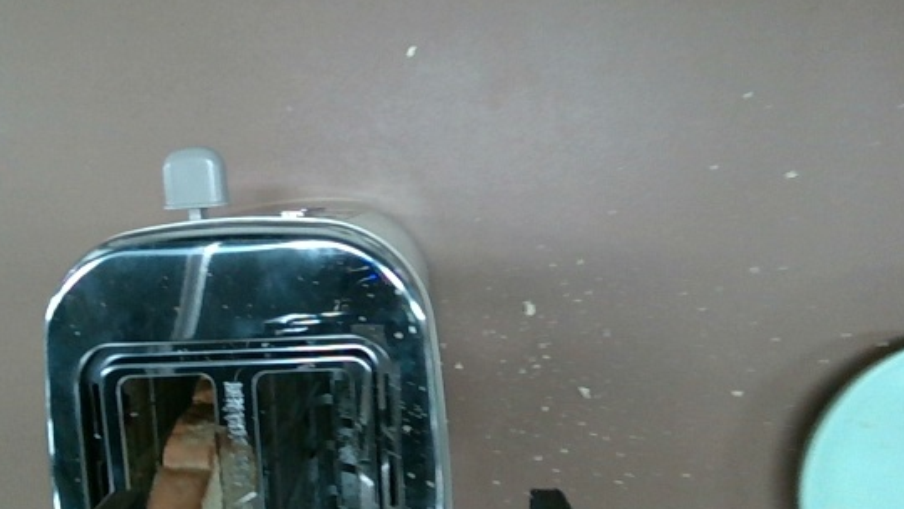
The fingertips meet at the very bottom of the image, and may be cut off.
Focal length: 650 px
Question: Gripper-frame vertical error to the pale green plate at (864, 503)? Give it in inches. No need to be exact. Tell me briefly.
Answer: The gripper should go 5 inches down.

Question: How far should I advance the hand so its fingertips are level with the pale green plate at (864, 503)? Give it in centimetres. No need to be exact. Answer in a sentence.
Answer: For the fingertips to be even with the pale green plate at (864, 503), the arm must advance 24 centimetres.

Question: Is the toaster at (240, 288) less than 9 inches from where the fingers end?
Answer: yes

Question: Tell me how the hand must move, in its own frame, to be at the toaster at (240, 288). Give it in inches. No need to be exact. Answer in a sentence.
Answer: It's 2 inches left, 2 inches up and 3 inches forward in the gripper's frame.

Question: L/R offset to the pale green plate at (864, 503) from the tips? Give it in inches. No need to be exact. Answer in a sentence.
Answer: The sideways correction needed to align the end effector with the pale green plate at (864, 503) is 13 inches right.

